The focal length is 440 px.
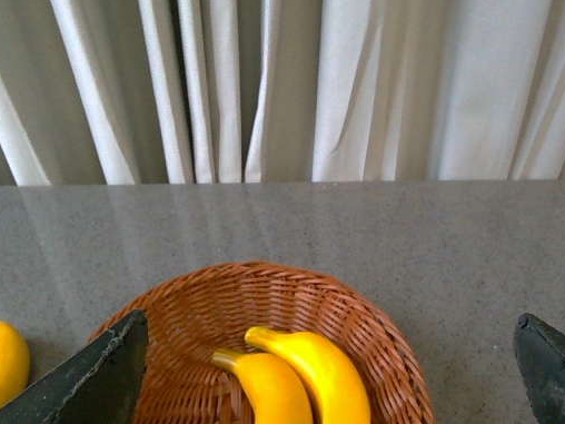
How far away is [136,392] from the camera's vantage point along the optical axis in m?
0.092

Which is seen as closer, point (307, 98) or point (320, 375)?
point (320, 375)

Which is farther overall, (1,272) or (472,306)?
(1,272)

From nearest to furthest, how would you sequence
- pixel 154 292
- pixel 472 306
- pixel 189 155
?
pixel 154 292 → pixel 472 306 → pixel 189 155

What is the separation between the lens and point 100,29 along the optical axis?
1.868 feet

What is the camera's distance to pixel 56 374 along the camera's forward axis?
0.075m

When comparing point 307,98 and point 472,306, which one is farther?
point 307,98

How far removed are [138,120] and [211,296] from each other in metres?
0.367

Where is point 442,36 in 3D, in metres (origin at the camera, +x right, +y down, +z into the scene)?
(0.201, -0.221, 0.556)

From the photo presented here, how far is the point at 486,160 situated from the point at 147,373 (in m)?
0.528

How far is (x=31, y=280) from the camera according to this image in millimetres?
487

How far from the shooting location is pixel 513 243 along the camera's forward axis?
51.6cm

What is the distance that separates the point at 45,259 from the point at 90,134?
0.227 meters

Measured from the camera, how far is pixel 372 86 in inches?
21.98

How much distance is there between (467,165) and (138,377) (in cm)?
62.8

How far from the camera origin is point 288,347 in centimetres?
33.2

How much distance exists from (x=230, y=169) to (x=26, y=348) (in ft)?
1.164

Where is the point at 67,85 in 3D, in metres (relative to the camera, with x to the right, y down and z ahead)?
(-0.302, -0.178, 0.632)

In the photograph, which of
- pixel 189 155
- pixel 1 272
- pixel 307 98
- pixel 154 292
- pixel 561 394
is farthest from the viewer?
pixel 189 155

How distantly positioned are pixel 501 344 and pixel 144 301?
312 mm

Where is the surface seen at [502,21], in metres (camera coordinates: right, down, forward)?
(0.259, -0.224, 0.517)

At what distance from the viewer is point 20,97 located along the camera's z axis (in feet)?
2.005

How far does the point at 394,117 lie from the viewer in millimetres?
600
